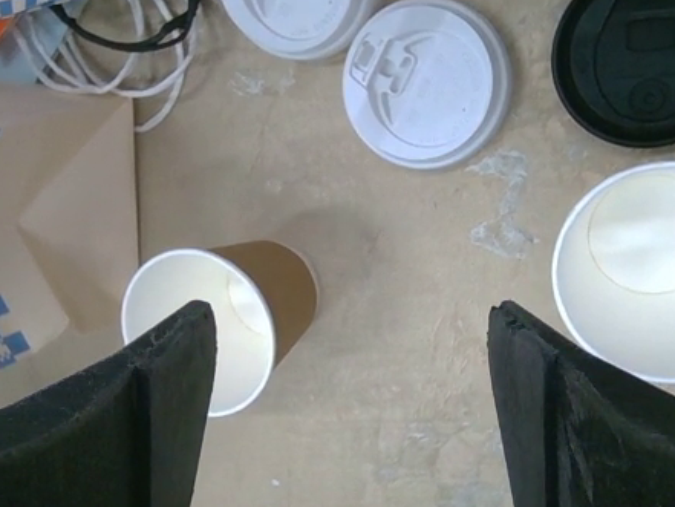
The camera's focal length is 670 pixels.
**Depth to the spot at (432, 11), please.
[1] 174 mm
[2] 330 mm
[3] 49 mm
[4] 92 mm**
[2]

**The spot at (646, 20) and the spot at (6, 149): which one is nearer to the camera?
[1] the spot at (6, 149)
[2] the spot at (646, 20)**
[2]

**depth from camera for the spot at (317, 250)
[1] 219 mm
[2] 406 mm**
[2]

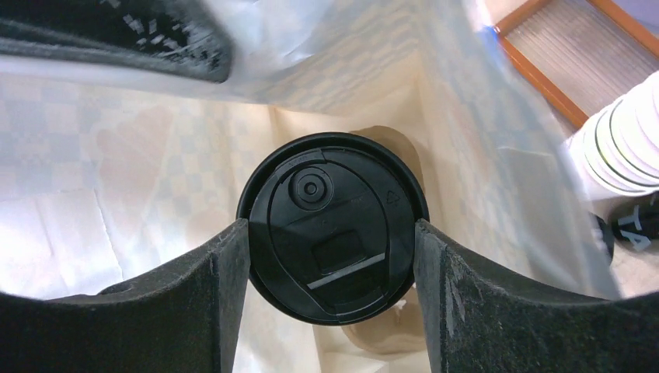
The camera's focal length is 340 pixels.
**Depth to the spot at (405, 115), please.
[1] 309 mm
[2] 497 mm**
[1]

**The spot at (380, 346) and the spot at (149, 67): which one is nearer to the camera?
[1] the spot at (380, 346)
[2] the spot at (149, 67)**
[2]

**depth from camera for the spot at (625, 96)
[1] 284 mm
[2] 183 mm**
[1]

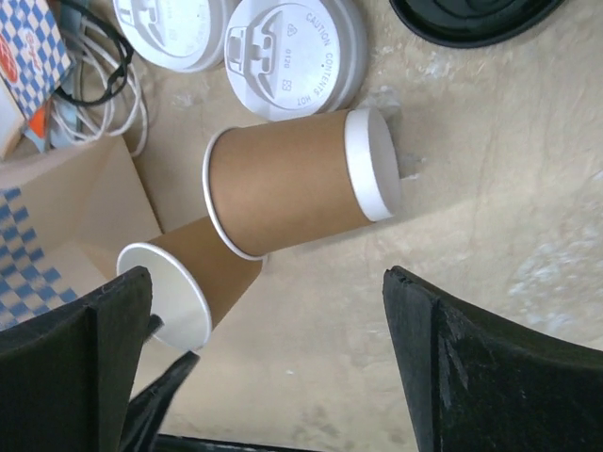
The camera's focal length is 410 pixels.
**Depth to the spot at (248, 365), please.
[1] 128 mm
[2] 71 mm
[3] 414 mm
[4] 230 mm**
[3]

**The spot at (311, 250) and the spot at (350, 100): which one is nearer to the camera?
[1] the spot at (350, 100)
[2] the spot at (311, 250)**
[1]

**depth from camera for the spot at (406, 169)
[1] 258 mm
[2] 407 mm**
[1]

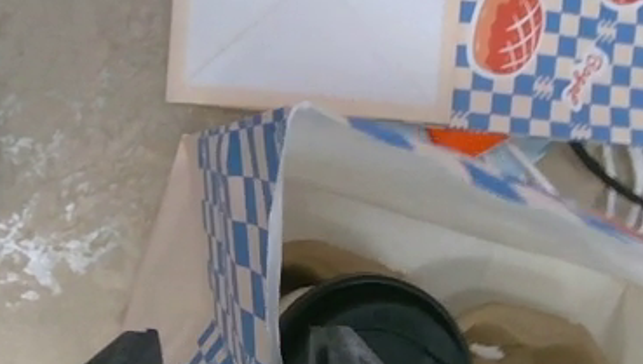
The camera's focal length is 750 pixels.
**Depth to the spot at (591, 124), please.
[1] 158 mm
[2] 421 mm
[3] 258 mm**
[2]

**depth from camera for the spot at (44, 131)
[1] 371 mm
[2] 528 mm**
[1]

